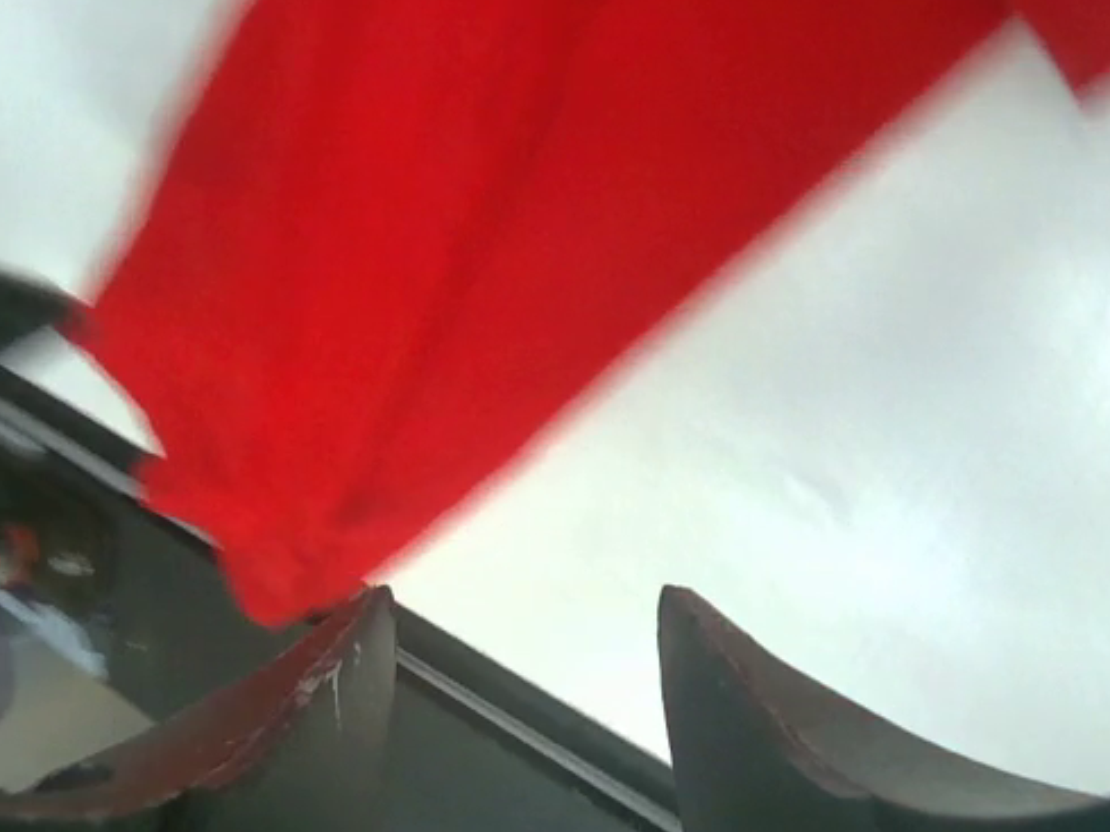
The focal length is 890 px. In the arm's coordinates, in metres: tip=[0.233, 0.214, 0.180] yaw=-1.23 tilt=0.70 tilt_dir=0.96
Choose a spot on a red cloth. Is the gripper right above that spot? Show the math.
Red cloth: pixel (463, 162)
Spot straight below the gripper: (761, 395)
Gap right in the picture: about -0.113 m
Gap up in the picture: about 0.076 m
Picture right, in the arm's axes = (cos(yaw), sin(yaw)) = (cos(-1.23), sin(-1.23)) = (0.334, -0.942)
Picture up, in the arm's axes = (-sin(yaw), cos(yaw)) = (0.942, 0.334)
Move = gap right * picture right + gap up * picture up = -0.113 * (0.334, -0.942) + 0.076 * (0.942, 0.334) = (0.034, 0.132) m
Target = tip + move = (0.233, 0.214) + (0.034, 0.132) = (0.267, 0.346) m
Distance to move = sqrt(0.034^2 + 0.132^2) = 0.136 m
Lined up (within 0.02 m)? 0.136 >= 0.02, so no
